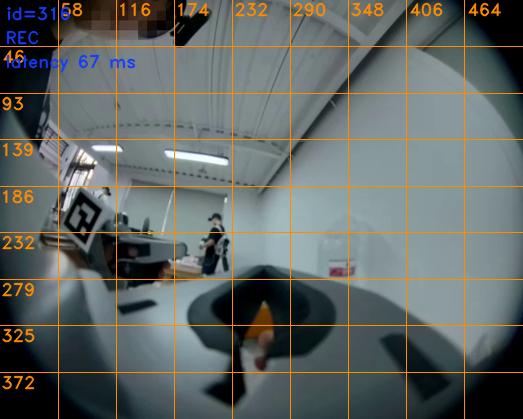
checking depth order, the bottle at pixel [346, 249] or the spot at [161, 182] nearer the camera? Pretty sure it's the bottle at pixel [346, 249].
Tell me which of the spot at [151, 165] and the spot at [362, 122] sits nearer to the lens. The spot at [362, 122] is closest.
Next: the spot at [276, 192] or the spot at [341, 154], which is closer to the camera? Pretty sure it's the spot at [341, 154].
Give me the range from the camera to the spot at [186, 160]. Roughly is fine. Roughly 2.7 metres.
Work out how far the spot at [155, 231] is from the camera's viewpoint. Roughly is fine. 3.0 metres or so.
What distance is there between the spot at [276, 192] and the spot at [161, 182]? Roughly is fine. ~3.7 metres
